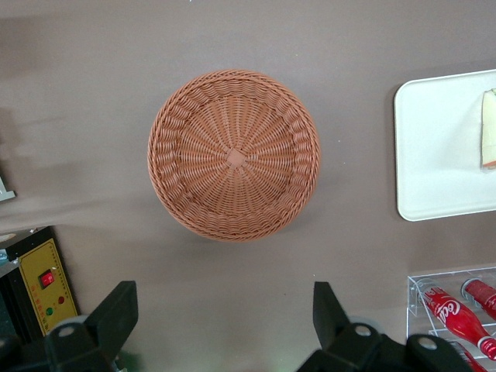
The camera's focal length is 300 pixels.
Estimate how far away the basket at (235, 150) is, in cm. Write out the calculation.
Physical size ≈ 28.9 cm
Edge pixels: (148, 155), (319, 155)
Apparent size = 319 - 148 = 171 px
Depth = focal length × physical size / apparent size = 300 × 28.9 / 171 = 50.7 cm
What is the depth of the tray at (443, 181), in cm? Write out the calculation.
Physical size ≈ 26.4 cm
Edge pixels: (444, 76), (448, 215)
Apparent size = √((448 - 444)² + (215 - 76)²) = 139 px
Depth = focal length × physical size / apparent size = 300 × 26.4 / 139 = 57.0 cm
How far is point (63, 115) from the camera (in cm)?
54.6
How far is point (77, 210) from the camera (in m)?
0.583
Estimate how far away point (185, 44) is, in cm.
52.4
